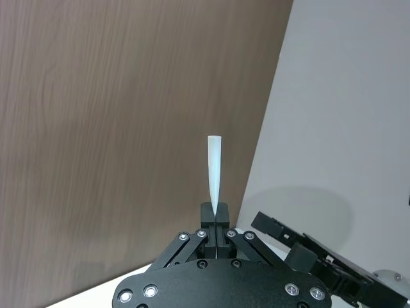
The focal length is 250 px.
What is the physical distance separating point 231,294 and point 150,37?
42.5cm

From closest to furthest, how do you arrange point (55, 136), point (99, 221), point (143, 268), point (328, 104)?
point (55, 136) → point (99, 221) → point (143, 268) → point (328, 104)

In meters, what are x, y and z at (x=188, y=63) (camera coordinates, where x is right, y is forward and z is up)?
(-0.032, 0.515, 0.188)

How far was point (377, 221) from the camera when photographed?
67.4cm

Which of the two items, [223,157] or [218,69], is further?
[223,157]

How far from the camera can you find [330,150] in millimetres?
731

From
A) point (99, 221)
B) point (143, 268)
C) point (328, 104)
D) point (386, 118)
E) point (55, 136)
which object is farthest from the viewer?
point (328, 104)

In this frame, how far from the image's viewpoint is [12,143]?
319 millimetres

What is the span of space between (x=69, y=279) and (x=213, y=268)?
42.7cm

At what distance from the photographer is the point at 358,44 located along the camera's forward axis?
67.2cm

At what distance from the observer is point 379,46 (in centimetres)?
64.5

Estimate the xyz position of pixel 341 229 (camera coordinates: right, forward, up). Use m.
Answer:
(0.396, 0.725, -0.215)

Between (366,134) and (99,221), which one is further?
(366,134)

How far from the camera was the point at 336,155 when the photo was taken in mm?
721

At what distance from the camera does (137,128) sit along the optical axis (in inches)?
18.24

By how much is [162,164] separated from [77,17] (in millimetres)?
301

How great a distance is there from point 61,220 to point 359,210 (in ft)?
2.380

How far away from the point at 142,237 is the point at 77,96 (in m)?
0.331

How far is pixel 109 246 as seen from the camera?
491 millimetres

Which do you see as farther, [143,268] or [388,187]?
[388,187]

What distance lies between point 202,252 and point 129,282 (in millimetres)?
50

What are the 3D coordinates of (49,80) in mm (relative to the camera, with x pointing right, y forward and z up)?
(-206, 331, 99)

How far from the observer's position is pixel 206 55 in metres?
0.550
